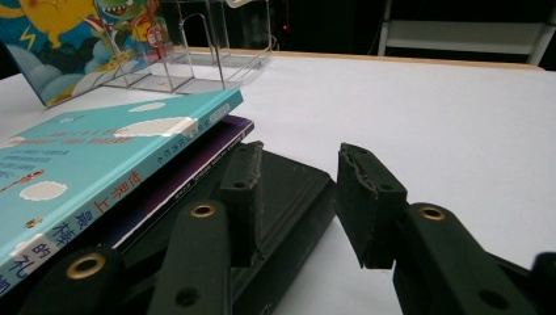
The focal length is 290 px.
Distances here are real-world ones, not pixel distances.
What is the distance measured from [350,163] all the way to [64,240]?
0.363ft

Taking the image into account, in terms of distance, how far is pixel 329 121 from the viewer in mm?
289

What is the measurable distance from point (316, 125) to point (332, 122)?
1.6cm

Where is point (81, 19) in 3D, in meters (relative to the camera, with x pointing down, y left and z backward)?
(-0.182, 0.257, -0.372)

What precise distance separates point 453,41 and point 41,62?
1.850 meters

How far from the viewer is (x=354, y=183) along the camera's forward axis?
8.6 cm

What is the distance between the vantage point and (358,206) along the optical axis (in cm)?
8.3

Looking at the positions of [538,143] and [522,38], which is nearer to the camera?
[538,143]

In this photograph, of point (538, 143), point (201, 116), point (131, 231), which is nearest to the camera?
point (131, 231)

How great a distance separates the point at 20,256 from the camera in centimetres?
9.7

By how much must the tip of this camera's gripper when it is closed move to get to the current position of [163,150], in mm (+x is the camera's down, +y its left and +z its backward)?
(-10, 66, -31)

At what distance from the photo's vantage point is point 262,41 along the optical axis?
16.97 inches

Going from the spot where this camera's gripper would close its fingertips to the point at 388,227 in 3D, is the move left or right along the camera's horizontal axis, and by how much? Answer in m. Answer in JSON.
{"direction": "right", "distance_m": 0.021}

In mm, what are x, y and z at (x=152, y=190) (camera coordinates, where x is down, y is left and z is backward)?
(19, 69, -157)

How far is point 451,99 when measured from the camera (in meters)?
0.305

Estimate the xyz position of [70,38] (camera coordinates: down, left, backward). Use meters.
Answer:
(-0.154, 0.269, -0.368)

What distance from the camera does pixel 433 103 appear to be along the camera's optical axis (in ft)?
0.988

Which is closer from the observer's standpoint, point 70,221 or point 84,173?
point 70,221

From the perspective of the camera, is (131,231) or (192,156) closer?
(131,231)

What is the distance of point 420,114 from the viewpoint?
285 mm

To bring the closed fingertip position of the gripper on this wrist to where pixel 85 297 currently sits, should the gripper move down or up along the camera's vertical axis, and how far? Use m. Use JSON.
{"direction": "down", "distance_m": 0.018}

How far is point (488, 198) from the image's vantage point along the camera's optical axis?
194mm

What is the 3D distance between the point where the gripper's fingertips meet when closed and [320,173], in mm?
58

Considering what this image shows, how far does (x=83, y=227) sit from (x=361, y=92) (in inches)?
11.85

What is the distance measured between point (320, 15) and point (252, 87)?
1.487 metres

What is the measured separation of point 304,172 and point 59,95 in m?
0.379

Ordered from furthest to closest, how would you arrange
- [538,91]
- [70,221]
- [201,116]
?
[538,91] > [201,116] > [70,221]
